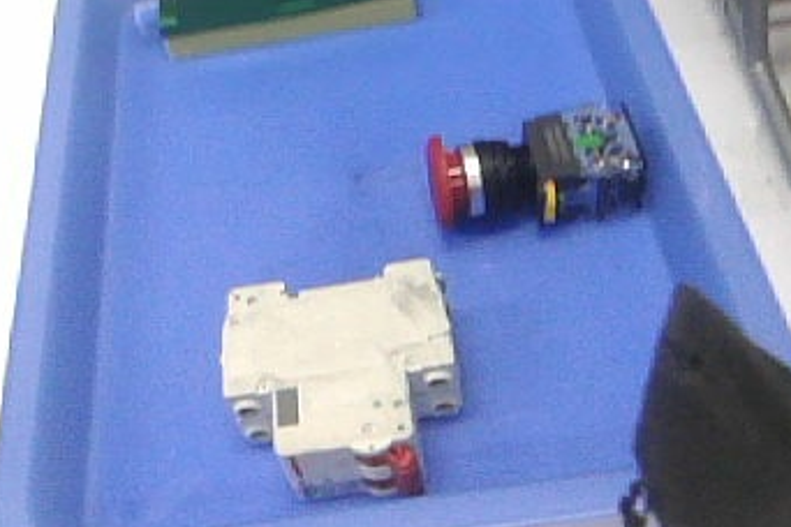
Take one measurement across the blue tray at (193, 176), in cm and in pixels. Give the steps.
True size: about 25.7 cm
Edges: (19, 296), (713, 157)
Size in pixels = sqrt((713 - 19)^2 + (296 - 157)^2) = 708 px
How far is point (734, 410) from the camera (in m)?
0.095
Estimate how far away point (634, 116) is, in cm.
44.1
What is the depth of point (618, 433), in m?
0.372
